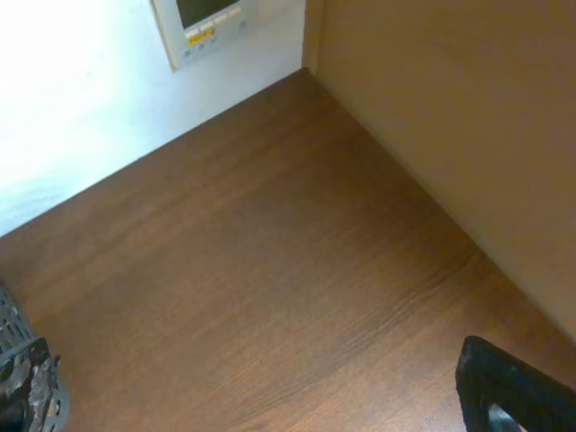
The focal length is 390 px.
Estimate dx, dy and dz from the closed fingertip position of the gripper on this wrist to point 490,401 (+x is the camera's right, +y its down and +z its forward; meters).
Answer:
(0.050, 0.004, -0.010)

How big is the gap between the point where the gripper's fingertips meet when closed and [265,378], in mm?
425

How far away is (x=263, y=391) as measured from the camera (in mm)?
478

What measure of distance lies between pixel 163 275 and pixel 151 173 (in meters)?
0.168

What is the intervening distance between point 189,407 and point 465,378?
0.451 m

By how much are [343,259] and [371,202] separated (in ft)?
0.333

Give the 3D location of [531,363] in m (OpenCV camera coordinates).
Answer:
(0.304, 0.185, 0.510)

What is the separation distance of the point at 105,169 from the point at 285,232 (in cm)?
29.1

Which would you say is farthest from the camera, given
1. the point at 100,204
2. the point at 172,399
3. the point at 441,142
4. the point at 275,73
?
the point at 275,73

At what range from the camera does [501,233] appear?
0.524 m

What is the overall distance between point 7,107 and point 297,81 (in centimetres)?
44.2

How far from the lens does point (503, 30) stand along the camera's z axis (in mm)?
377

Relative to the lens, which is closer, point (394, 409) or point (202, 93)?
point (394, 409)

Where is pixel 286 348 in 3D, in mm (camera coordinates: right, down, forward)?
(-3, 170, 500)

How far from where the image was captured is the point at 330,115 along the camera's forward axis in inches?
25.71

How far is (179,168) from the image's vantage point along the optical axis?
1.972ft

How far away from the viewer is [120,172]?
0.594m

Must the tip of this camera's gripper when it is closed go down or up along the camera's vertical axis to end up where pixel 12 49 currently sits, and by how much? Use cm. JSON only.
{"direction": "up", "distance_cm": 20.0}

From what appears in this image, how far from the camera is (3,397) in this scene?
0.072 metres

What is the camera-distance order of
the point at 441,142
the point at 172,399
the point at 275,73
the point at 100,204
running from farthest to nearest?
the point at 275,73, the point at 100,204, the point at 441,142, the point at 172,399

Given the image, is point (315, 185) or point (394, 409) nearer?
point (394, 409)

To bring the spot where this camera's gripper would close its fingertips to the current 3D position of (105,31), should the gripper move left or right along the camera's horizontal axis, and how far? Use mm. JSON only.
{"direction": "left", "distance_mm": 193}

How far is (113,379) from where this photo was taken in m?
0.474

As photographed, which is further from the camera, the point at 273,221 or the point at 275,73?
the point at 275,73

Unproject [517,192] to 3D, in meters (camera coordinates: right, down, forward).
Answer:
(0.263, -0.027, 0.466)

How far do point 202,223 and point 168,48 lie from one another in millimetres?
239

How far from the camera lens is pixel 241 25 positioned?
509 millimetres
